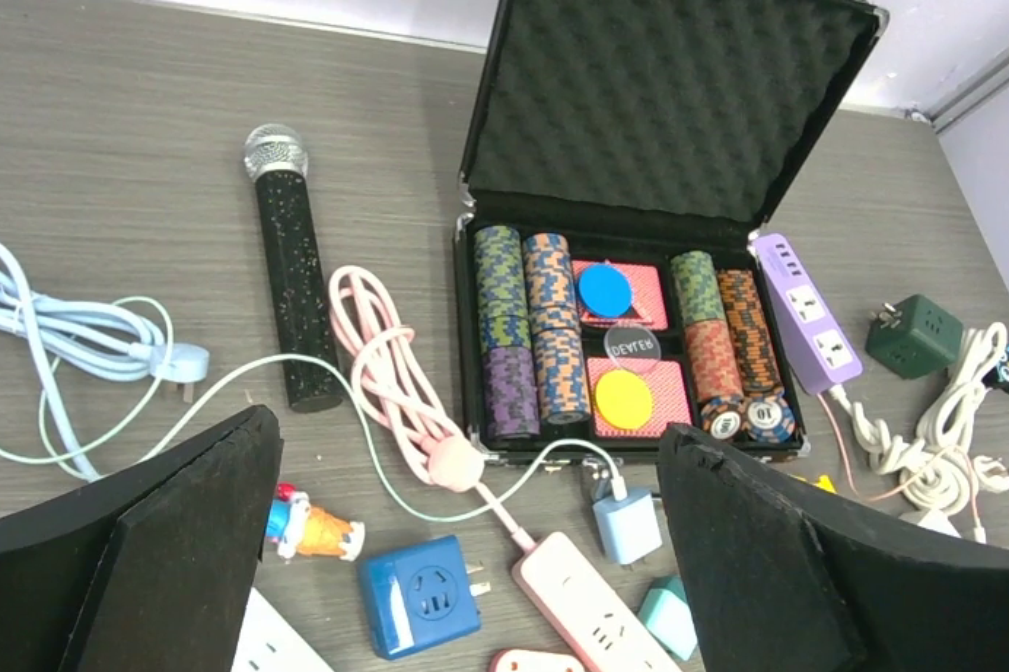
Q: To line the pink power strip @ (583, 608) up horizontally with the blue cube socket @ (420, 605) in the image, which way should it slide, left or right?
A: left
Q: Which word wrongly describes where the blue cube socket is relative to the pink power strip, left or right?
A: right
